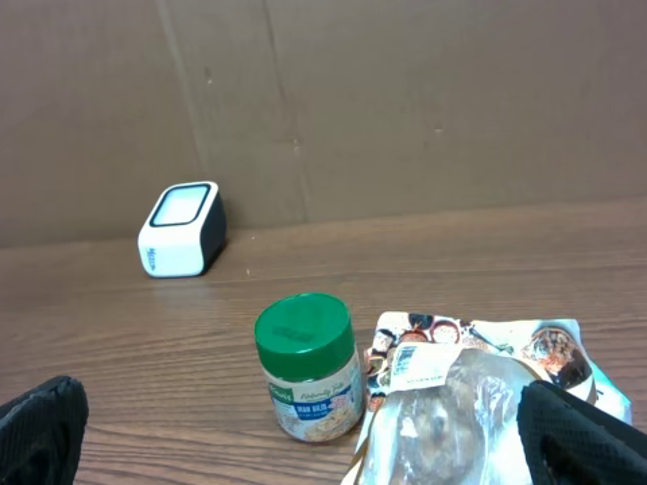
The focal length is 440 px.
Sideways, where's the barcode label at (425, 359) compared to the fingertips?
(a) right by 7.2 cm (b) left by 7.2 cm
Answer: (a)
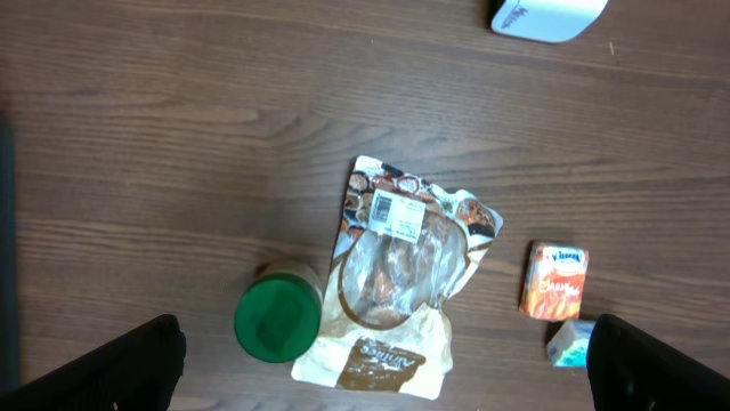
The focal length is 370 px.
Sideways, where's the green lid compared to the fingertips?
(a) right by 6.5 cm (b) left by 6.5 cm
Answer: (b)
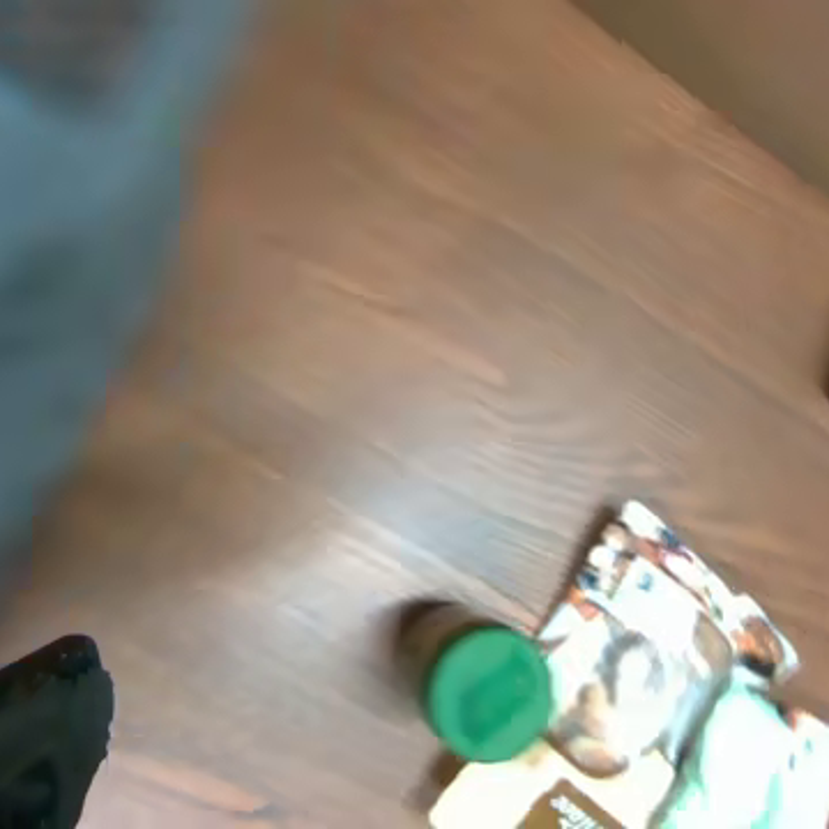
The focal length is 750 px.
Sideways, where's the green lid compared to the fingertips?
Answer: Right by 0.5 cm
